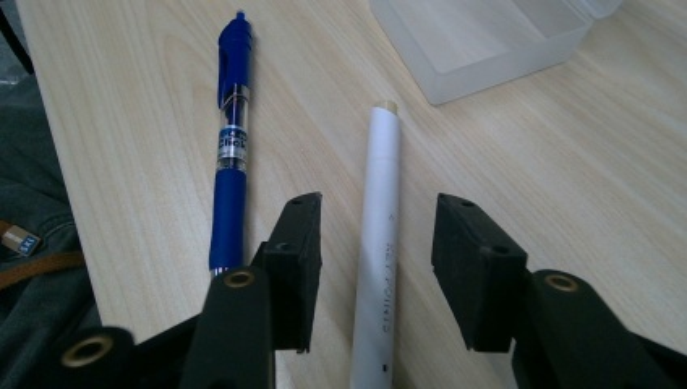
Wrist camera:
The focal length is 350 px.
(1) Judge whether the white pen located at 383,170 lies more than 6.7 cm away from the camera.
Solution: Yes.
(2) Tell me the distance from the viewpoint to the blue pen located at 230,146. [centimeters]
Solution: 14.0 cm.
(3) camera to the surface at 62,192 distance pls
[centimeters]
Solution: 26.6 cm.
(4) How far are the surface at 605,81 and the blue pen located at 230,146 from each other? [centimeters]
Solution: 16.3 cm.
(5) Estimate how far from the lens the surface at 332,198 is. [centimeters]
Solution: 14.0 cm.
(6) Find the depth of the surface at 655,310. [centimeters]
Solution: 11.3 cm.
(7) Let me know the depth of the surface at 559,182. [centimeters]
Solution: 13.5 cm.
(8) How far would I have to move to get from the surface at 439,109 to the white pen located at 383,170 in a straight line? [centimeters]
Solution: 4.6 cm.
